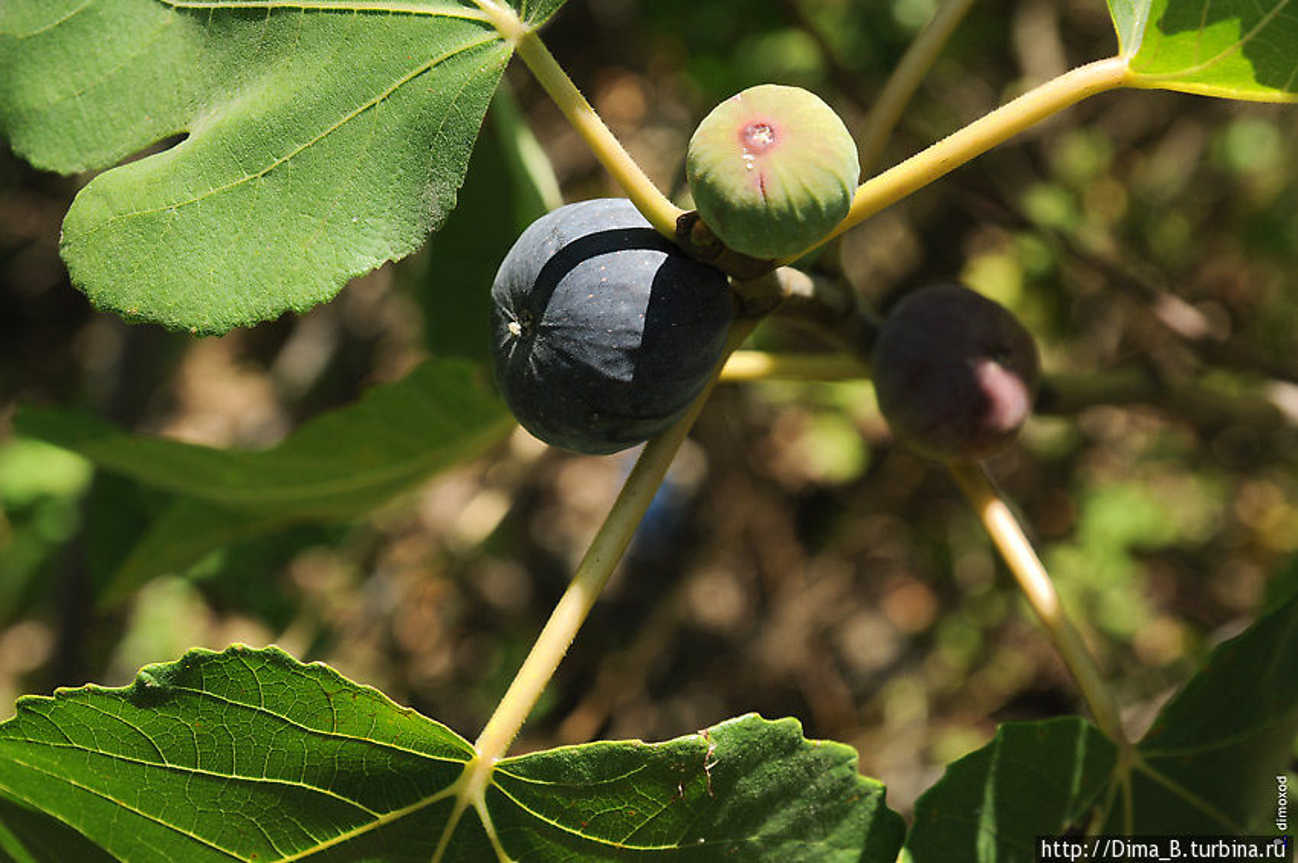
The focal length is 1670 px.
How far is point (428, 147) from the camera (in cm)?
28.4
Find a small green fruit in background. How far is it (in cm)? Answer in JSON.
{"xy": [771, 170], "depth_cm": 25.0}
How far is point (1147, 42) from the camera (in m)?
0.273
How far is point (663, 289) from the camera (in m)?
0.267
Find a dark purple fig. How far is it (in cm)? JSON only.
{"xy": [602, 327], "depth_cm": 26.5}
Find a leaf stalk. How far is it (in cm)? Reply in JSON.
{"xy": [1040, 594], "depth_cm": 30.6}
